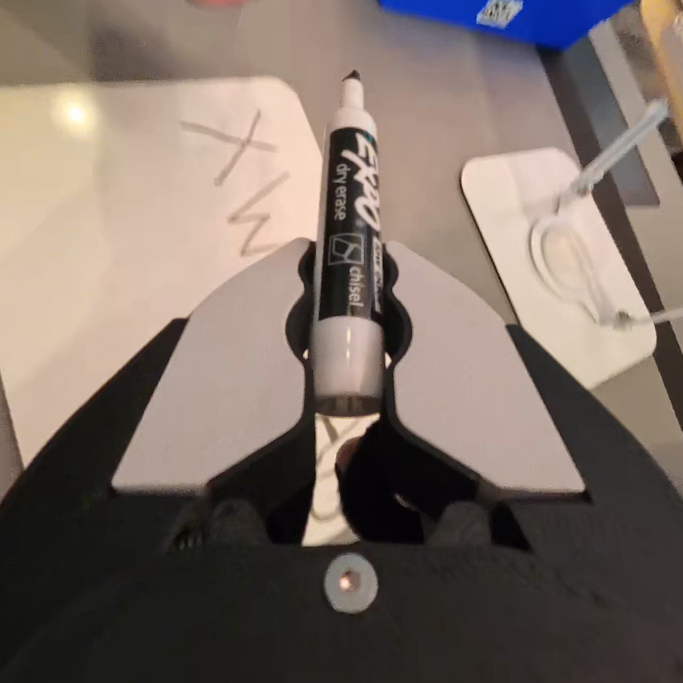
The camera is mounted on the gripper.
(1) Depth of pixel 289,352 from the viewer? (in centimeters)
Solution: 8.8
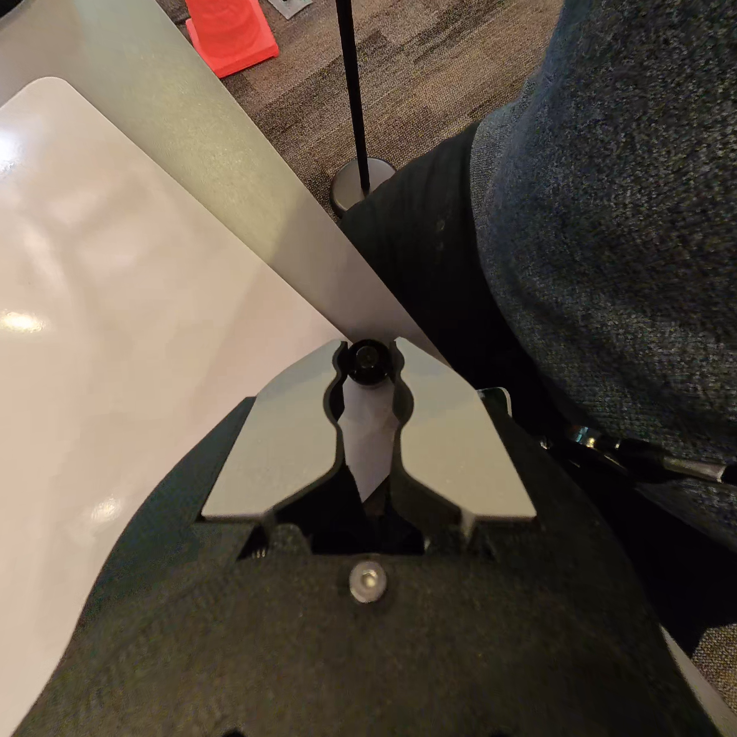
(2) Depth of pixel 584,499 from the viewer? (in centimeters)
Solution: 6.6
